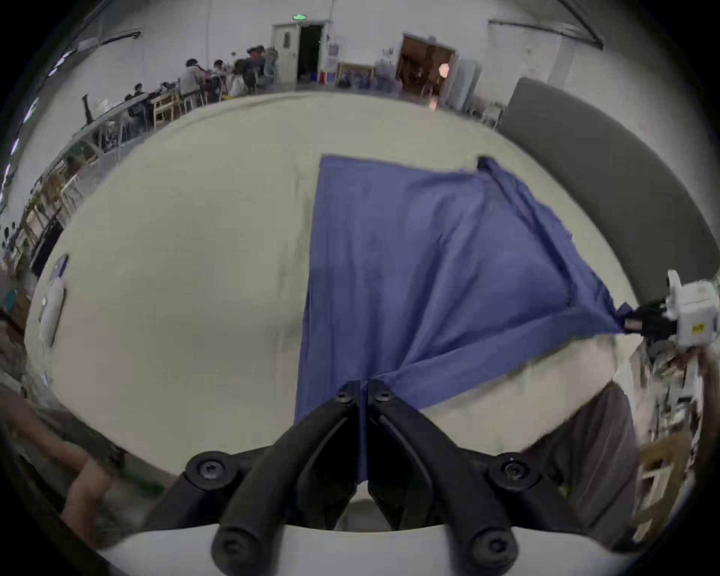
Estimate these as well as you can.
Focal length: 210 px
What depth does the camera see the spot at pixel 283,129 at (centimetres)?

About 40.0 centimetres

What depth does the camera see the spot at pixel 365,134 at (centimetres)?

About 42.5 centimetres

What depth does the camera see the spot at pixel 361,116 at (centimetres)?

About 52.6 centimetres

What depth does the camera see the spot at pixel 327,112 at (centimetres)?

About 52.0 centimetres

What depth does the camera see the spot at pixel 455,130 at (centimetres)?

About 63.3 centimetres

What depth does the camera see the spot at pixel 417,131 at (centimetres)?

About 50.9 centimetres

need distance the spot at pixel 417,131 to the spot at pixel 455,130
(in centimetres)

About 28.2 centimetres

